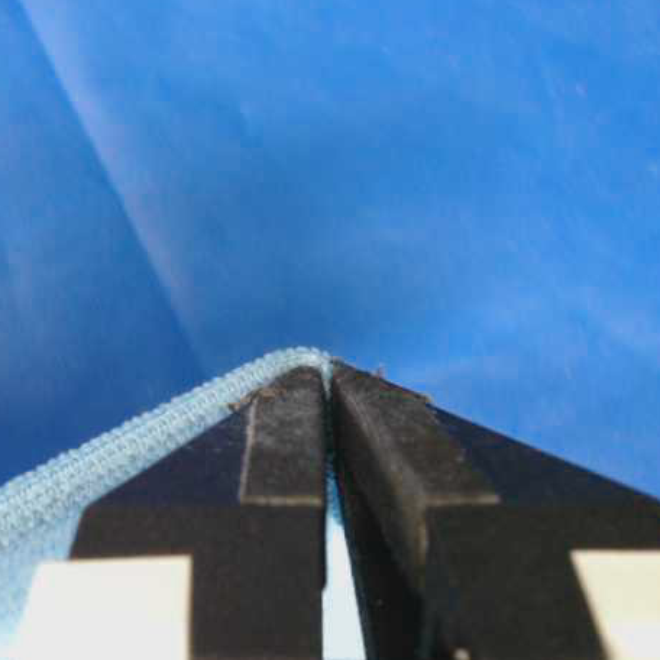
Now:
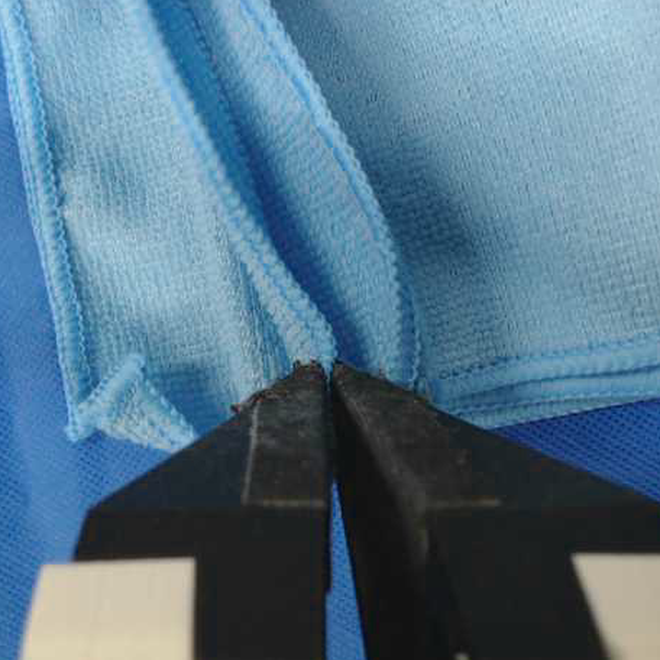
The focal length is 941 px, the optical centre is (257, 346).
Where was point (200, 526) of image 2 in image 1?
on the gripper
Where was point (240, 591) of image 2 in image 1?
on the gripper
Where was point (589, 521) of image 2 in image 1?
on the gripper
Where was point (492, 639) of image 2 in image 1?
on the gripper
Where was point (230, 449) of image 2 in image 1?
on the gripper
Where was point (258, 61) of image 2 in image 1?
out of view
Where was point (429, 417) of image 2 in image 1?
on the gripper
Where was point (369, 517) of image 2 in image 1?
on the gripper
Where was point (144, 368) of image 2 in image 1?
out of view
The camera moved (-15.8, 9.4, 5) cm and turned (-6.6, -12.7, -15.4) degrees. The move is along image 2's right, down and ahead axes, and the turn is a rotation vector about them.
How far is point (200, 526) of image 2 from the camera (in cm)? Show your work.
In image 1: it moves with the camera, so can't triangulate
Depth ≈ 8.2 cm
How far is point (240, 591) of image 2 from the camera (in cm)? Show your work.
In image 1: it moves with the camera, so can't triangulate
Depth ≈ 7.7 cm
